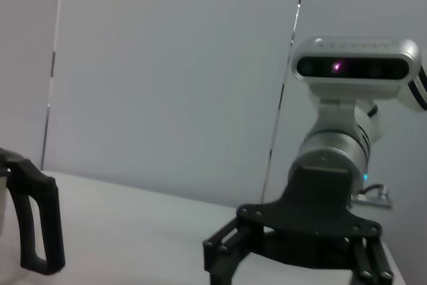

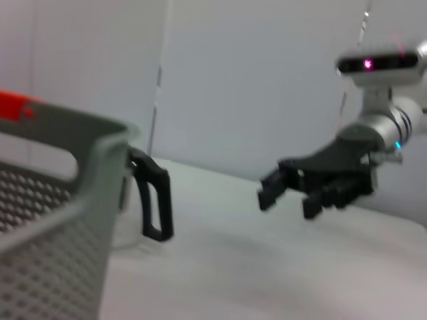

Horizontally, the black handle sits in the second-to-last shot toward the left.
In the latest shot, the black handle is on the left.
